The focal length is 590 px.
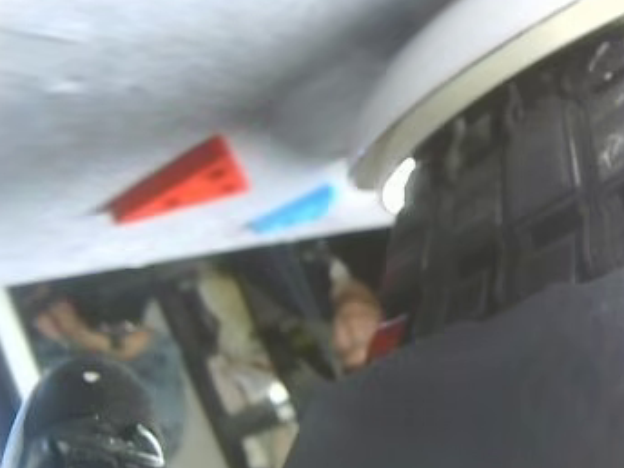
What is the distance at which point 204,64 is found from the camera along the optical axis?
0.154 m

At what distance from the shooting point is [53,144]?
16.5 cm

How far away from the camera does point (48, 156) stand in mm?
171

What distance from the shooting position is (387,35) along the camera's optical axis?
7.04 inches

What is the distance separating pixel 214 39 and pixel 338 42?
0.041 metres

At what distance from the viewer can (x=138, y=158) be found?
19.7 cm

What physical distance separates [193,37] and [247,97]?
44 mm

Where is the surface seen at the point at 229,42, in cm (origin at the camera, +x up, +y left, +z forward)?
(4.6, 1.9, 14.9)

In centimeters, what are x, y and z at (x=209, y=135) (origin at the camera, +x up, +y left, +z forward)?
(3.2, 3.2, 20.2)

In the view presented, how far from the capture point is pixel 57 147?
0.168 m

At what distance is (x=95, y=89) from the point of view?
0.148m

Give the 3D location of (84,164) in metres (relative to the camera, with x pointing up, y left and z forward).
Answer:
(0.020, 0.063, 0.184)

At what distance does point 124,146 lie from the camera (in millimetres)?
183

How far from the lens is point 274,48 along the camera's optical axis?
160 mm
